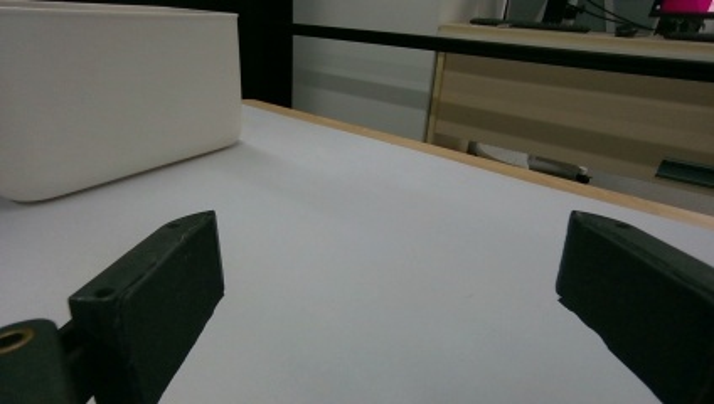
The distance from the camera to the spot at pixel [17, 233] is 272 mm.
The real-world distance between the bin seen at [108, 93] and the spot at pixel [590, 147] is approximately 1406 mm.
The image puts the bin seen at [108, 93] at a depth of 312 mm.
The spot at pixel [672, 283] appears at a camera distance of 66 mm.
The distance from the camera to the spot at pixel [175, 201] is 326 mm.
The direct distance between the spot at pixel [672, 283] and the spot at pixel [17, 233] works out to 373 mm.
